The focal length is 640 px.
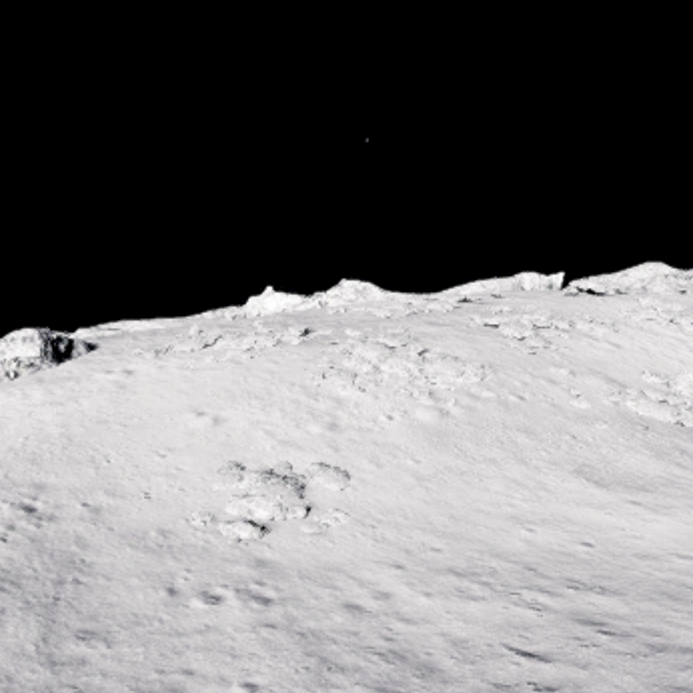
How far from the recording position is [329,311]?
43791mm

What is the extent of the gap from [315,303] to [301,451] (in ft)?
88.9

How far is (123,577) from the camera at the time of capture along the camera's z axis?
14.9m

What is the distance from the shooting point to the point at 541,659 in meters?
11.4

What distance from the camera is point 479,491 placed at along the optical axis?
20.1 m

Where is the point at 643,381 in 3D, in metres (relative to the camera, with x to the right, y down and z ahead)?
(14.19, 1.90, 30.71)

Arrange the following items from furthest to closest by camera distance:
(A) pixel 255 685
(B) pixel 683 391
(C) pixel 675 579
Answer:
(B) pixel 683 391, (C) pixel 675 579, (A) pixel 255 685

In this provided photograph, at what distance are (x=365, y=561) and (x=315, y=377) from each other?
47.5 ft

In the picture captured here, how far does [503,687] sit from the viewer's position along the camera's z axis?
34.4 ft

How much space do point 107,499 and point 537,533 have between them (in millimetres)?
13022

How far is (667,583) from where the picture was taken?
14499mm

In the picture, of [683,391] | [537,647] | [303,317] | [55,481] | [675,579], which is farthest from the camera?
[303,317]

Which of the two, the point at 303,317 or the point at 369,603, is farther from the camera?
the point at 303,317

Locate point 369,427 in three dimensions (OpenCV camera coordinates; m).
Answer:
(0.90, 3.32, 24.80)

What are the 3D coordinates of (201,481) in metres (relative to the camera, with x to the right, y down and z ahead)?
(-4.78, 4.56, 20.64)

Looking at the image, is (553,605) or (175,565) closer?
(553,605)

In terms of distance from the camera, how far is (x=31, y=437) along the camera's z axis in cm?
2471

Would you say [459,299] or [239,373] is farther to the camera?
[459,299]

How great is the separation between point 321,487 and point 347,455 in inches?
100

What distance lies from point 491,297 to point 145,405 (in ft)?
90.1

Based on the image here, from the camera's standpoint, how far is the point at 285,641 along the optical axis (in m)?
12.2

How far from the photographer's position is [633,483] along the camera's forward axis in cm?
2090

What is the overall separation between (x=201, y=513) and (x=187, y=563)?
2779 millimetres
